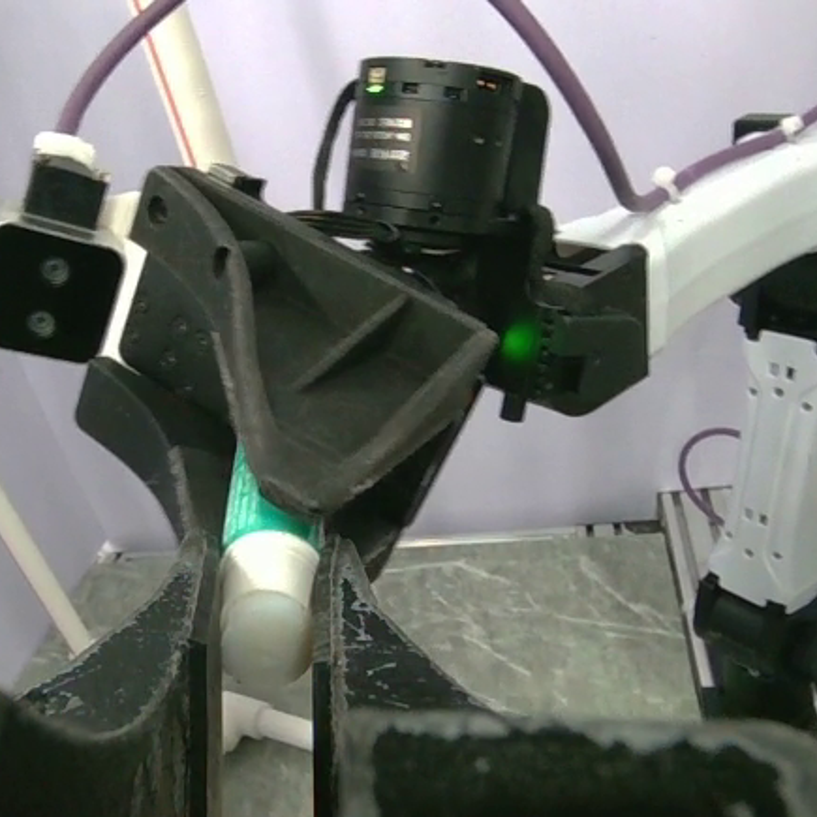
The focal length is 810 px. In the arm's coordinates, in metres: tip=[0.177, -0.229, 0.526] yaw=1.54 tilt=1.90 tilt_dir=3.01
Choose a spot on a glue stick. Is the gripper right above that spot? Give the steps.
Glue stick: at (269, 536)
Spot straight below the gripper: (282, 551)
Offset right in the picture ≈ 0.001 m
Offset up in the picture ≈ -0.007 m
Picture right, in the arm's axes = (cos(yaw), sin(yaw)) = (cos(1.54), sin(1.54)) = (0.031, 1.000)
Picture up, in the arm's axes = (-sin(yaw), cos(yaw)) = (-1.000, 0.031)
Move = offset right × picture right + offset up × picture up = 0.001 × (0.031, 1.000) + (-0.007) × (-1.000, 0.031) = (0.007, 0.001) m
Target = tip + move = (0.177, -0.229) + (0.007, 0.001) = (0.184, -0.228) m
Distance to move = √(0.007² + 0.001²) = 0.007 m
Lined up (within 0.02 m)? 0.007 < 0.02, so yes
